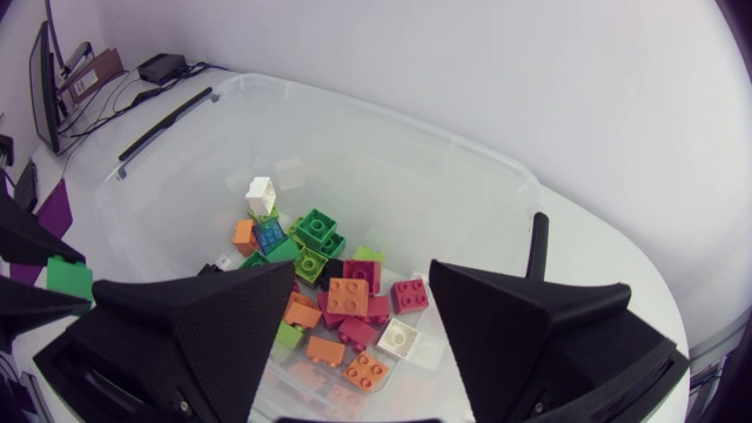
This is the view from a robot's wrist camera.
> Is the breadth of the orange brick at (348, 289) smaller than 59 millimetres? True or false?
True.
> please estimate depth for the green brick at (309, 263)
274 millimetres.
> How far away does the orange brick at (348, 289) sit from the point where this was shot?
217 millimetres.
